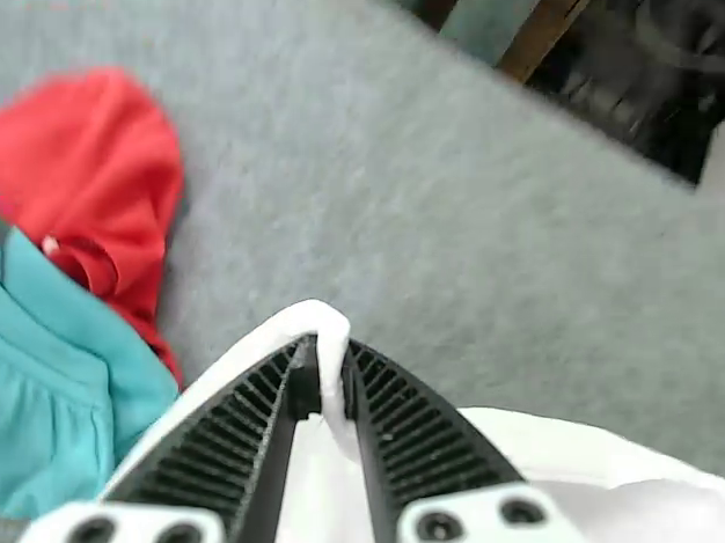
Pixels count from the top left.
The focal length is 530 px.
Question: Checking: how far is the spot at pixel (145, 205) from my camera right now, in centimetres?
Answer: 26.0cm.

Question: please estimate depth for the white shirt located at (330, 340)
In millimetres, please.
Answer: Close to 121mm.

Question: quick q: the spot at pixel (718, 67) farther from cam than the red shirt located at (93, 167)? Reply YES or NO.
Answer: YES

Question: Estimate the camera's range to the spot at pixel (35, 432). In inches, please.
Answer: Estimated at 8.9in.

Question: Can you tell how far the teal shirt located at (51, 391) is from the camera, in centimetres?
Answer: It's about 23.0cm away.

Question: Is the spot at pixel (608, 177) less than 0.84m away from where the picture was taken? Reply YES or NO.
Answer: YES

